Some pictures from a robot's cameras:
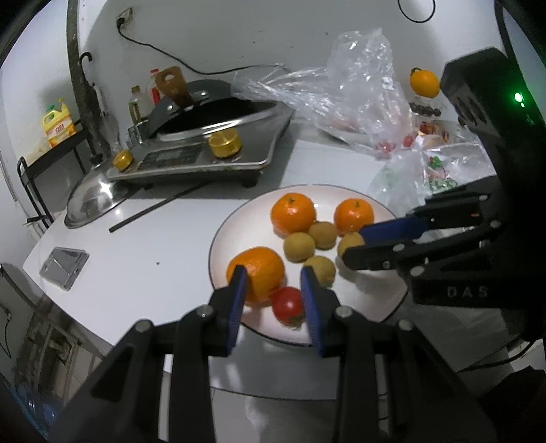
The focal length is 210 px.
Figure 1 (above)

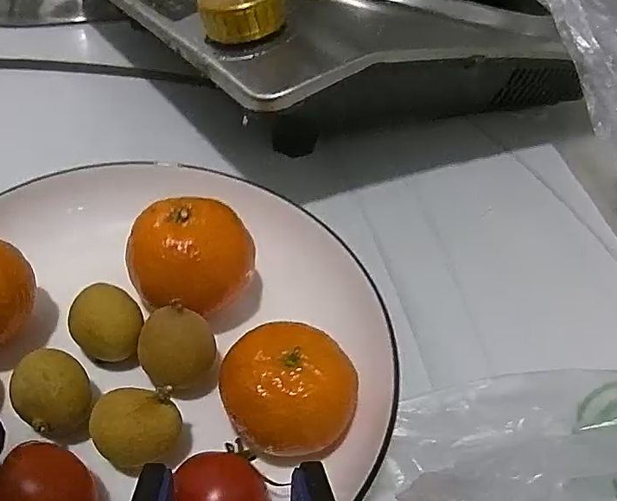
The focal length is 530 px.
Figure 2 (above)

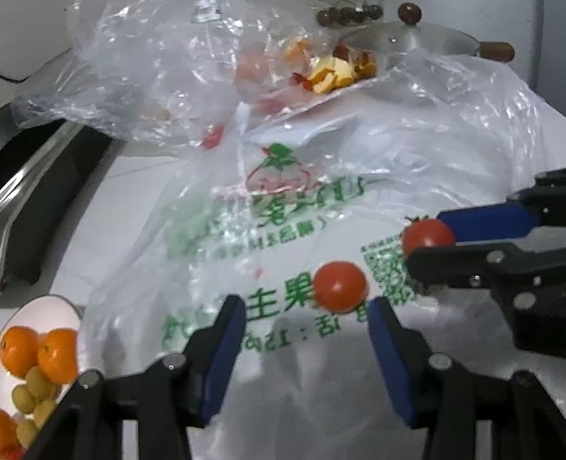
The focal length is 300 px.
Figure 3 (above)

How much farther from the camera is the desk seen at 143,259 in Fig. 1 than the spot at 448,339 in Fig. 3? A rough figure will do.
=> 0.09 meters
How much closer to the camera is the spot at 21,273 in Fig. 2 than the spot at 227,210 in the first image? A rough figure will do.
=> 0.12 meters
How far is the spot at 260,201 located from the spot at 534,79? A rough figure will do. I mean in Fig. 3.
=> 0.88 meters
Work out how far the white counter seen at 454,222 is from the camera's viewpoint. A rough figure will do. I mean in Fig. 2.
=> 0.28 meters
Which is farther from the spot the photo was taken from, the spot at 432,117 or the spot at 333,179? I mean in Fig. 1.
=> The spot at 432,117
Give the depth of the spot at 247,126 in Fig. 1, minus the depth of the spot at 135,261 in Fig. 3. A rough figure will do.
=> 0.11 meters
